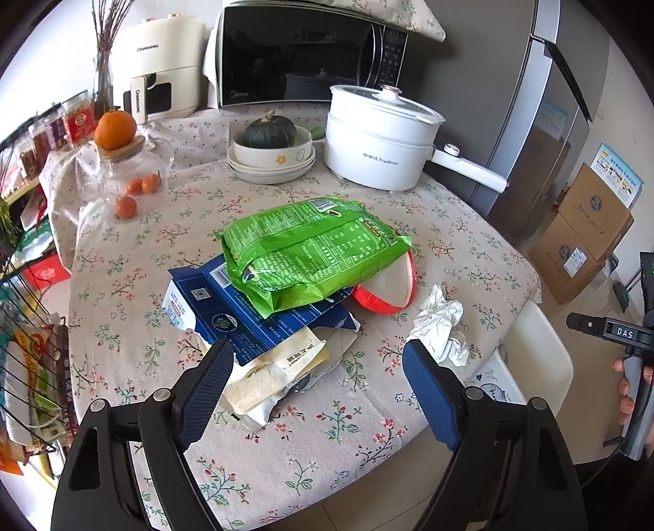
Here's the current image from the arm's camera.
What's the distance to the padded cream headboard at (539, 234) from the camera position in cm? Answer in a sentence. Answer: I don't see any padded cream headboard in this image.
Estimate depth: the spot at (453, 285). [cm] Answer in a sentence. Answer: I'd say 32.9cm.
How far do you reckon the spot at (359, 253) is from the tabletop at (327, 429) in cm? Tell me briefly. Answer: Roughly 17.0cm.
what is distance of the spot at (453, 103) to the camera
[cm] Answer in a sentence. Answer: It's about 52.2cm away.
